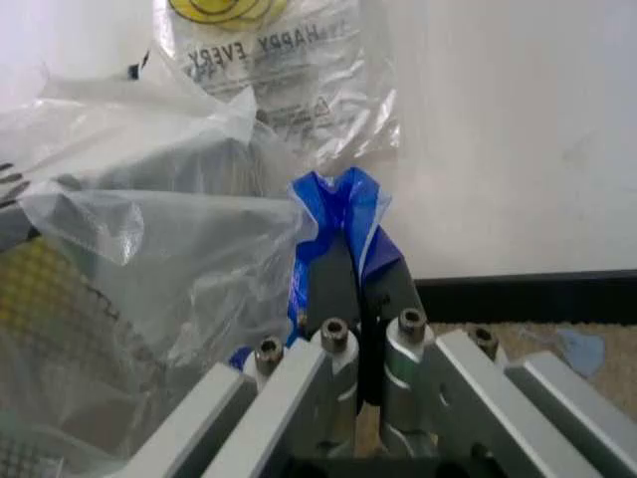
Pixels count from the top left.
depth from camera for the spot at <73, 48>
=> 53.9 centimetres
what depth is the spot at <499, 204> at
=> 34.9 centimetres
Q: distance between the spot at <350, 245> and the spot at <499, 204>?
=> 30.4 centimetres
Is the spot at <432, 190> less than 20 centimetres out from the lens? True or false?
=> false
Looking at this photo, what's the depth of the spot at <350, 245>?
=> 11.3 centimetres
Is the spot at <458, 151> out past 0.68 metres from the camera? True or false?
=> false
